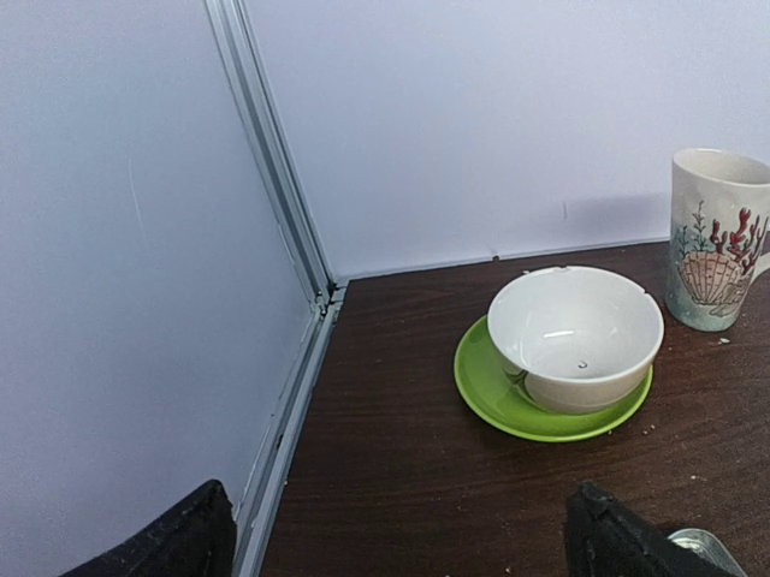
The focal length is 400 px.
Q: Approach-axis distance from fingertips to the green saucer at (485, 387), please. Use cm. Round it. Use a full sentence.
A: Depth-wise, along the approach, the green saucer at (485, 387) lies in front of the fingers by 17 cm.
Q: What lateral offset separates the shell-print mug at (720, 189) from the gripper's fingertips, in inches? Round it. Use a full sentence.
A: The lateral move that lines the hand up with the shell-print mug at (720, 189) is 9 in right.
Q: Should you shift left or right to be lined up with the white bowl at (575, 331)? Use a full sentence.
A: With respect to the fingers, the white bowl at (575, 331) is located on the right.
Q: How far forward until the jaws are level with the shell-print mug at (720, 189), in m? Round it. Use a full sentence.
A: Looking down the gripper's axis, the fingertips are behind the shell-print mug at (720, 189) by 0.16 m.
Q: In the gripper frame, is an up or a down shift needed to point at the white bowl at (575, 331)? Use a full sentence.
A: To aim directly at the white bowl at (575, 331), the end effector must shift, in its own frame, down.
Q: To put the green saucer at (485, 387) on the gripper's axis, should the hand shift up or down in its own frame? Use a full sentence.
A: In gripper coordinates, the vertical direction toward the green saucer at (485, 387) is down.
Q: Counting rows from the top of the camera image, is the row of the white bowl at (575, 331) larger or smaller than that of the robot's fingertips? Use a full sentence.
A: The row number is smaller for the white bowl at (575, 331).
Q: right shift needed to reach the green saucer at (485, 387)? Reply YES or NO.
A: YES
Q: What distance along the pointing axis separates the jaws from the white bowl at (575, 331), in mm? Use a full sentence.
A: The remaining forward travel before the fingers are even with the white bowl at (575, 331) is 193 mm.
